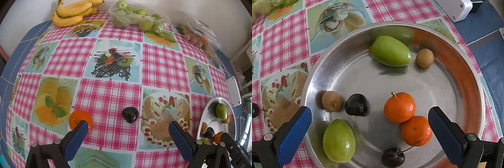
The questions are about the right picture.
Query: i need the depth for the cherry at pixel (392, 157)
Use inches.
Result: about 5.1 inches
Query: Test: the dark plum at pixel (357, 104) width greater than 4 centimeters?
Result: no
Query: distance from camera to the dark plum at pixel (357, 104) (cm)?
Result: about 15.5 centimeters
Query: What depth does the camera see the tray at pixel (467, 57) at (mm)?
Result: about 149 millimeters
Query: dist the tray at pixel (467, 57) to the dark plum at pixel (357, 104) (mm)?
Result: about 153 millimeters
